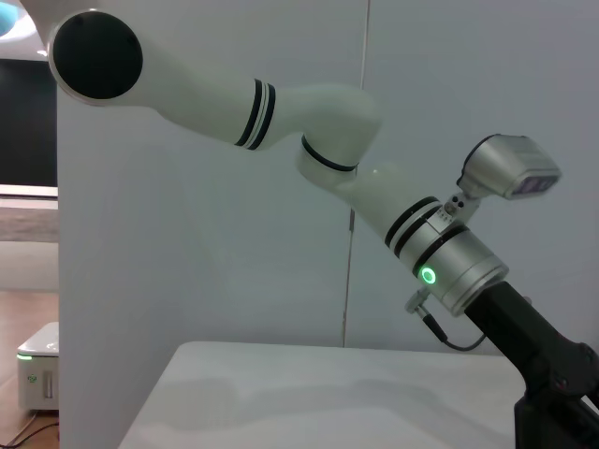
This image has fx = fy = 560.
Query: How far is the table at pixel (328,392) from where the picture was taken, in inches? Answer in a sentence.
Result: Along the camera's viewing axis, the table at pixel (328,392) is 25.1 inches out.
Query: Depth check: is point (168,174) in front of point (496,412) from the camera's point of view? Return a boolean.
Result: False
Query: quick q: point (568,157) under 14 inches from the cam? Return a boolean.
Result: False
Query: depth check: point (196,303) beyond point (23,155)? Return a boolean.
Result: False
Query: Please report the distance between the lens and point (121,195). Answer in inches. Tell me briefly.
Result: Measured from the camera, point (121,195) is 29.2 inches away.
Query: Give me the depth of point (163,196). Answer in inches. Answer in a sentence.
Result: From the viewpoint of this photo, point (163,196) is 29.2 inches away.
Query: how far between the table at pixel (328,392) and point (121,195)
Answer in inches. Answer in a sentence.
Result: The actual distance between the table at pixel (328,392) and point (121,195) is close to 14.3 inches.
